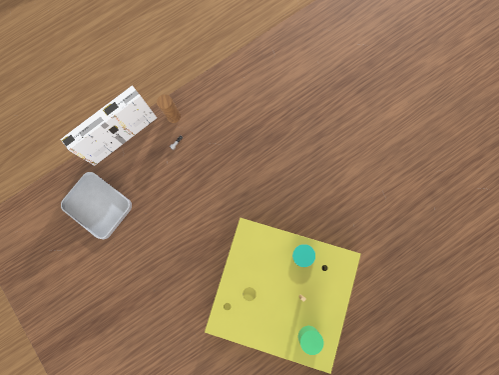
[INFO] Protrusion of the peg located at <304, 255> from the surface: 1.1cm
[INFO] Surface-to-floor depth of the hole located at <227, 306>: 0.4cm
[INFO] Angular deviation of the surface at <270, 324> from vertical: 90°
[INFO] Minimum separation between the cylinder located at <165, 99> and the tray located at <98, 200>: 13.3cm
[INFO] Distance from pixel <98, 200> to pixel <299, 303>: 33.6cm
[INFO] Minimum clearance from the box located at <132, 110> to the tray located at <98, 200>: 1.2cm
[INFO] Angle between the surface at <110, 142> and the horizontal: 90°
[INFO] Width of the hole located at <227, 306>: 1.0cm
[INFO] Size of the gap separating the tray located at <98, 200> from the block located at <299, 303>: 16.6cm
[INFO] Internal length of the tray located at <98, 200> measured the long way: 8.6cm
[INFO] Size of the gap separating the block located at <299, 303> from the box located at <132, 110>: 21.1cm
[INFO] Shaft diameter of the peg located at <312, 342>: 2.8cm
